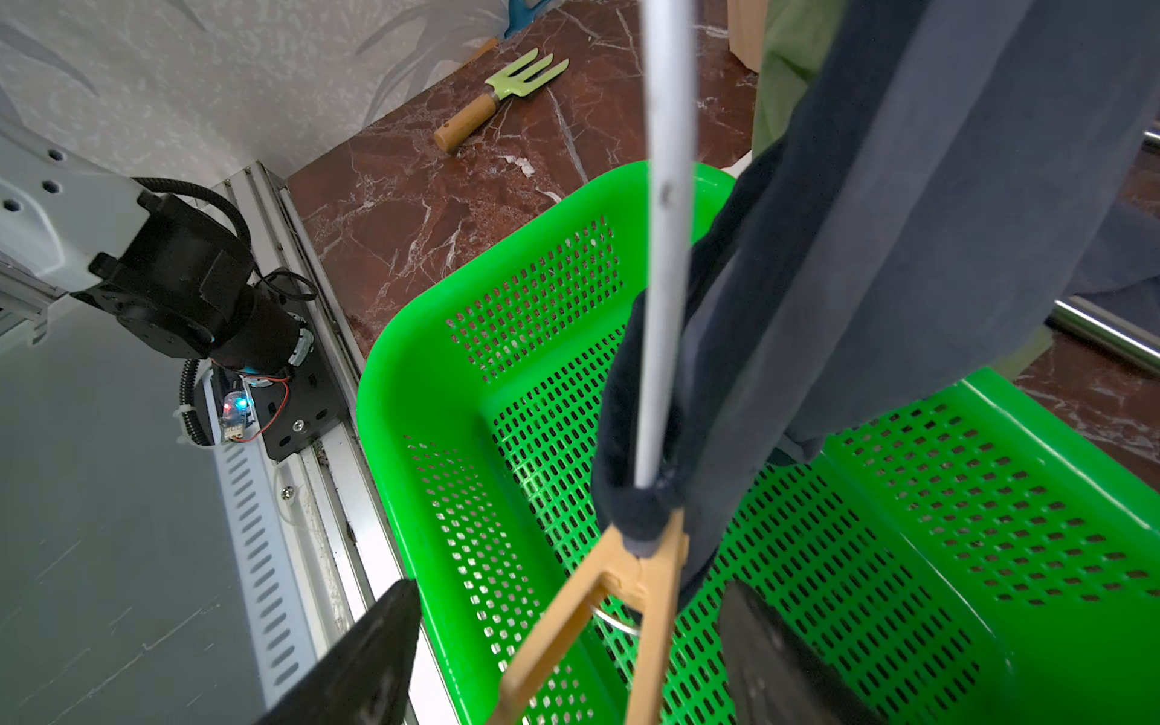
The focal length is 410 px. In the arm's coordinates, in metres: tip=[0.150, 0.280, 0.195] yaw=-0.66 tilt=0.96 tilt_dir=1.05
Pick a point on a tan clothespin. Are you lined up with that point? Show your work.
Tan clothespin: pixel (642, 582)
Going straight down, the gripper lands at: (569, 597)
Offset right in the picture ≈ 0.018 m
Offset up in the picture ≈ 0.003 m
Picture right, in the arm's axes = (cos(yaw), sin(yaw)) = (cos(-0.66), sin(-0.66)) = (0.790, -0.613)
Picture up, in the arm's axes = (-sin(yaw), cos(yaw)) = (0.613, 0.790)
Move = offset right * picture right + offset up * picture up = 0.018 * (0.790, -0.613) + 0.003 * (0.613, 0.790) = (0.016, -0.009) m
Goal = tip + move = (0.150, 0.280) + (0.016, -0.009) = (0.166, 0.271) m
Length of the move = sqrt(0.016^2 + (-0.009)^2) = 0.018 m
Lined up (within 0.02 m)? 0.018 < 0.02, so yes
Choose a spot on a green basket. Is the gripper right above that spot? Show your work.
Green basket: pixel (952, 554)
Going straight down, the gripper lands at: (569, 597)
Offset right in the picture ≈ 0.179 m
Offset up in the picture ≈ 0.020 m
Picture right, in the arm's axes = (cos(yaw), sin(yaw)) = (cos(-0.66), sin(-0.66)) = (0.790, -0.613)
Picture up, in the arm's axes = (-sin(yaw), cos(yaw)) = (0.613, 0.790)
Move = offset right * picture right + offset up * picture up = 0.179 * (0.790, -0.613) + 0.020 * (0.613, 0.790) = (0.154, -0.094) m
Goal = tip + move = (0.150, 0.280) + (0.154, -0.094) = (0.304, 0.186) m
Length of the move = sqrt(0.154^2 + (-0.094)^2) = 0.180 m
Lined up (within 0.02 m)? 0.180 >= 0.02, so no
